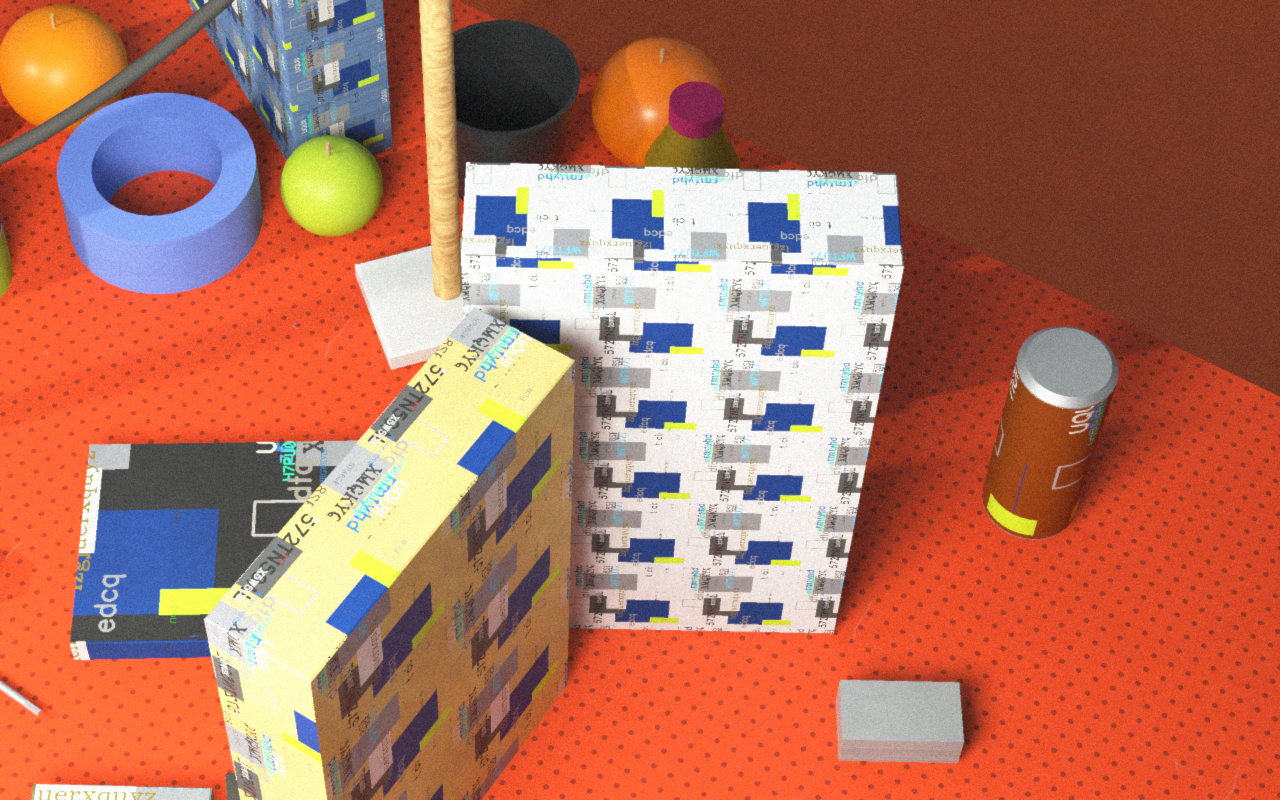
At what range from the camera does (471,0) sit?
2.831 metres

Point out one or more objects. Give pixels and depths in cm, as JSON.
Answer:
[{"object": "can", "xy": [1049, 431], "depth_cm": 132.7}]

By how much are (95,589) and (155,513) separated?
0.182ft

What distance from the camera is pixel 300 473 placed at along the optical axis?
4.601 ft

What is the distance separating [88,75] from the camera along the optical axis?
1516mm

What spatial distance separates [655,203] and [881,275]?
0.105 metres

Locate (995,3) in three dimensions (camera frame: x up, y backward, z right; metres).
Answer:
(0.446, -2.857, 0.400)

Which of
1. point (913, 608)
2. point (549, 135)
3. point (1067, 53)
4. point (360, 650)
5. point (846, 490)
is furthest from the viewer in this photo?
point (1067, 53)

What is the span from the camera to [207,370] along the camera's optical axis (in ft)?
4.798

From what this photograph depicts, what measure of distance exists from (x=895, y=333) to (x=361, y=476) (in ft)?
1.657

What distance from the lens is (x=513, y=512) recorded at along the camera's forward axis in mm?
1138

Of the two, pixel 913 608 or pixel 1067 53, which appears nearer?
pixel 913 608

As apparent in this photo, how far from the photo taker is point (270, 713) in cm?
106.4

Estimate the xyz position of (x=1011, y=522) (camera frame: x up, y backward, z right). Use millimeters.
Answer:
(-68, -1402, 205)

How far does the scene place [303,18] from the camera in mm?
1439

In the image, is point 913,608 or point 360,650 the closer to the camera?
point 360,650

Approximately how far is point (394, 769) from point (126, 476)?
0.318m

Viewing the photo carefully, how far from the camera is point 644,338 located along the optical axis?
45.65 inches
